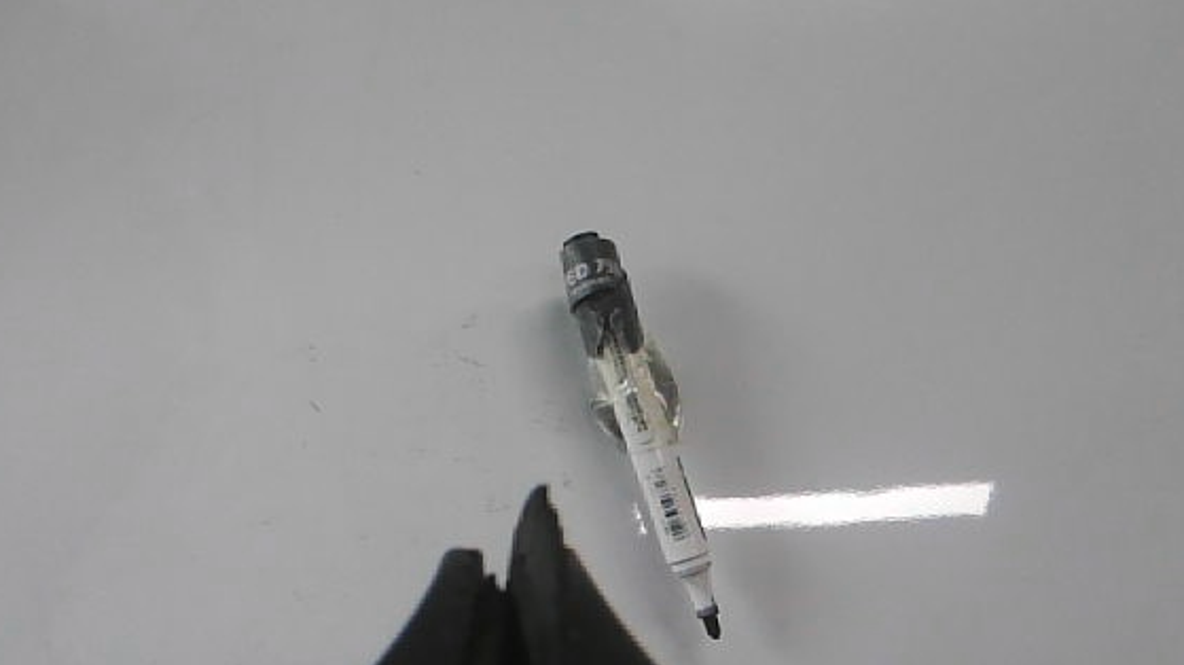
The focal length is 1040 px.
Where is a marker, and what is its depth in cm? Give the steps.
Location: (623, 358)
Opposite edges: (578, 236), (717, 609)
Apparent size = √((717 − 578)² + (609 − 236)²) = 398 px
Physical size ≈ 12.9 cm
Distance = focal length × physical size / apparent size = 1040 × 12.9 / 398 = 33.7 cm
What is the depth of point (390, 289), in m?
0.37
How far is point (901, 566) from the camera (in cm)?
34.3
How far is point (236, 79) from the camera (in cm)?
39.4
